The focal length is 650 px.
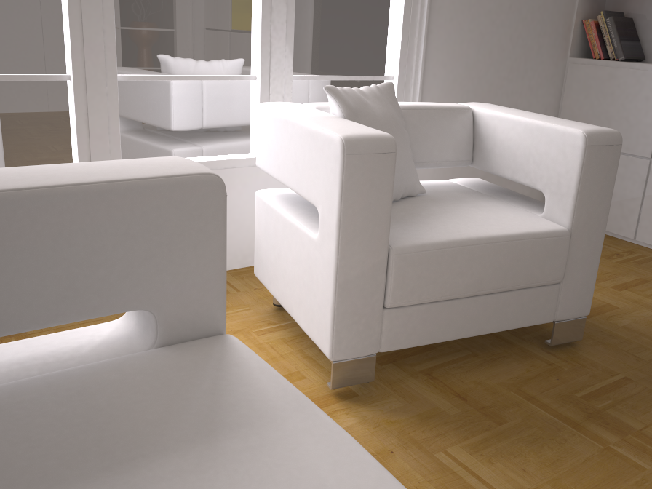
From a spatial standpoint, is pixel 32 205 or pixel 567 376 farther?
pixel 567 376

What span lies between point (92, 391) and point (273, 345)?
4.29 feet

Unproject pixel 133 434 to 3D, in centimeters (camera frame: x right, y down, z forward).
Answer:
(-29, 29, 98)

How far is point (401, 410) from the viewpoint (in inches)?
79.6

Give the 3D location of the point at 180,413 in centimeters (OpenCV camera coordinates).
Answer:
(-23, 27, 104)

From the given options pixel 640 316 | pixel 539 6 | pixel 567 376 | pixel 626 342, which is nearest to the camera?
pixel 567 376

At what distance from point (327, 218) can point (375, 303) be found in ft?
1.02

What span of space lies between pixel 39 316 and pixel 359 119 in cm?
137

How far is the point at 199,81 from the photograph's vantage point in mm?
2756

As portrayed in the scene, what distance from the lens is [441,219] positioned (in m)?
2.26

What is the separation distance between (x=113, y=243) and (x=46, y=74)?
5.10 feet

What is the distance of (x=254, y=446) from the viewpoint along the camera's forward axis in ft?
3.19

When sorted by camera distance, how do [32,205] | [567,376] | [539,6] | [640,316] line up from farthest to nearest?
[539,6] → [640,316] → [567,376] → [32,205]

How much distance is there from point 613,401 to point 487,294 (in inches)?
20.9

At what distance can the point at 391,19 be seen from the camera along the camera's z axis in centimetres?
322

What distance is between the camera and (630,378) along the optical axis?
228cm

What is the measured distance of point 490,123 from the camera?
2607 millimetres

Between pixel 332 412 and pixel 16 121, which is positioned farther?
pixel 16 121

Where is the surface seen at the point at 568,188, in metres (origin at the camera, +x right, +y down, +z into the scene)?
(0.85, -0.20, 2.26)

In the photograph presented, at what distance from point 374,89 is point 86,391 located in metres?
1.68

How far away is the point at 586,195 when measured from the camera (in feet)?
7.35

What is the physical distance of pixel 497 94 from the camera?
12.3ft
